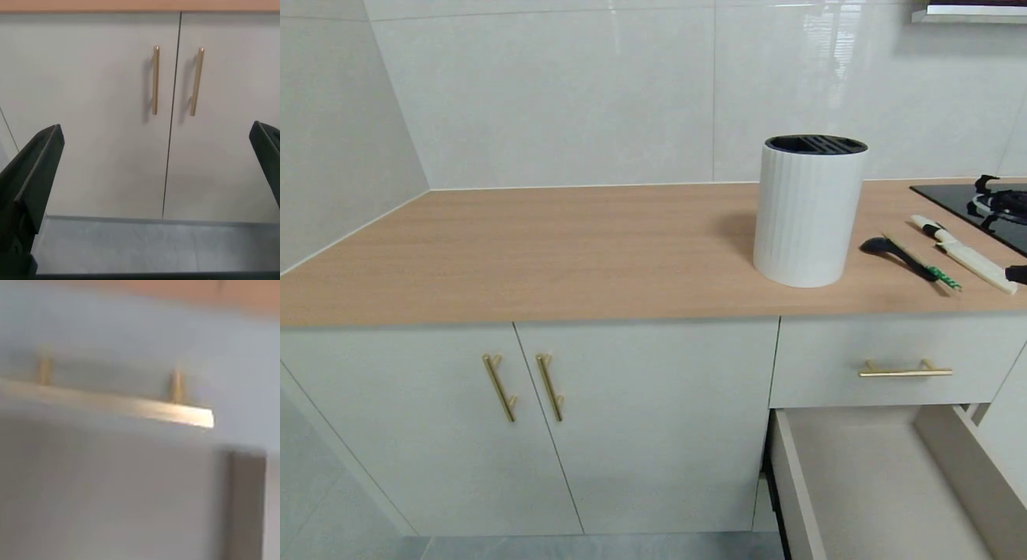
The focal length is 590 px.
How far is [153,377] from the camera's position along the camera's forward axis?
38.4cm

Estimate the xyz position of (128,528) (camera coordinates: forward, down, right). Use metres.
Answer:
(0.674, 0.125, -0.014)

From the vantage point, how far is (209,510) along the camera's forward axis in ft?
2.25

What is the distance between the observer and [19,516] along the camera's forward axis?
667 millimetres

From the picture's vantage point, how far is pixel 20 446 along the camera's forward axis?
68.7 centimetres

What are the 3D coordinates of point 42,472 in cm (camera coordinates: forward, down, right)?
(68.0, 6.2, -11.5)

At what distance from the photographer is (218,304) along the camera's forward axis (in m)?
0.30

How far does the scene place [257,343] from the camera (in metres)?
0.33

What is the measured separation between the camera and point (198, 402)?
0.41m

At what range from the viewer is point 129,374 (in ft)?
1.26

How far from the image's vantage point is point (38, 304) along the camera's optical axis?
1.068 feet
